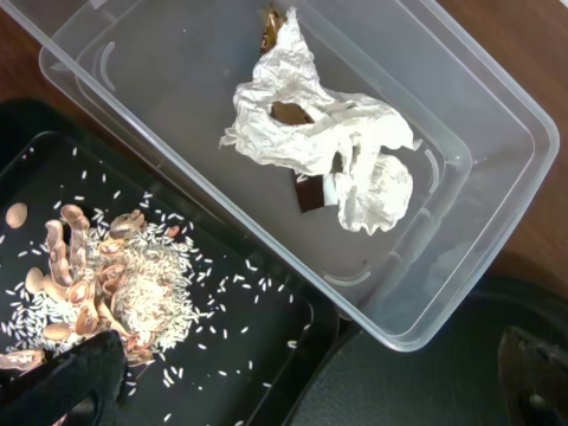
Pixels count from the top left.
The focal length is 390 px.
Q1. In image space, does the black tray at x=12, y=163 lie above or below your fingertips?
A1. Above.

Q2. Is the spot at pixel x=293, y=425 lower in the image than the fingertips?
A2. Yes.

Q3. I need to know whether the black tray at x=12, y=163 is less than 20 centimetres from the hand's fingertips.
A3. No.

